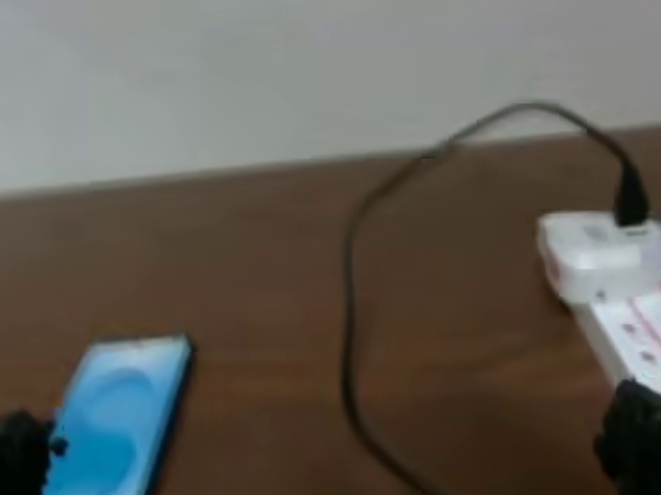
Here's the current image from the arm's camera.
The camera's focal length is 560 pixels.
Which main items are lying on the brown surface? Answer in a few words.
Phone, cable, charger, power strip

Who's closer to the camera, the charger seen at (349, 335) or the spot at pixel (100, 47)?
the charger seen at (349, 335)

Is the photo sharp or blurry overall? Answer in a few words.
Blurry overall

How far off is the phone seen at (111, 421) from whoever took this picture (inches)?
about 12.3 inches

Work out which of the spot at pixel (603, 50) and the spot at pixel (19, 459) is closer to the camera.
the spot at pixel (19, 459)

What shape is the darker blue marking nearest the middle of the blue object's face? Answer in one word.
Round

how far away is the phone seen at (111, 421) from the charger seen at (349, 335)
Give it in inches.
about 6.0 inches

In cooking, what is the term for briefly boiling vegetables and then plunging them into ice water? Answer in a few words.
Blanching

